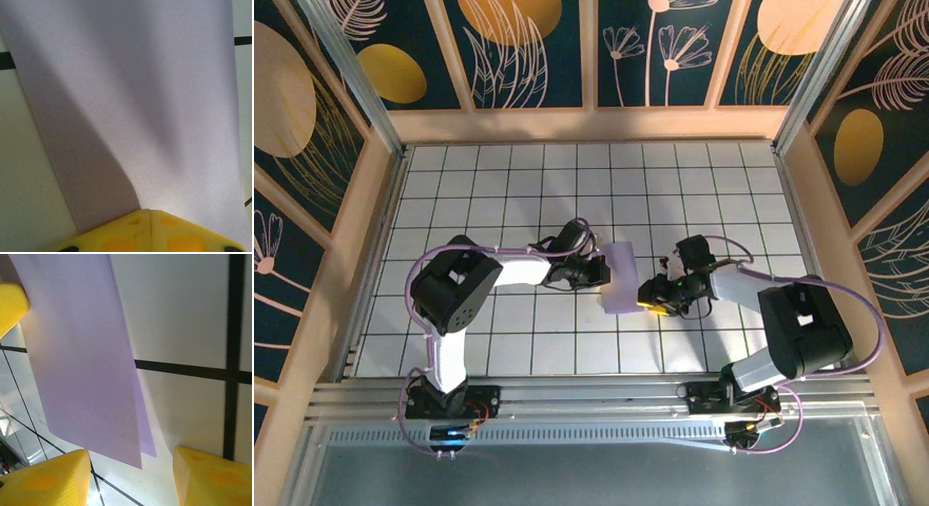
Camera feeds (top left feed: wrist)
fingers to the paper @ (133,100) how far
A. 0.069 m
B. 0.049 m
B. 0.049 m
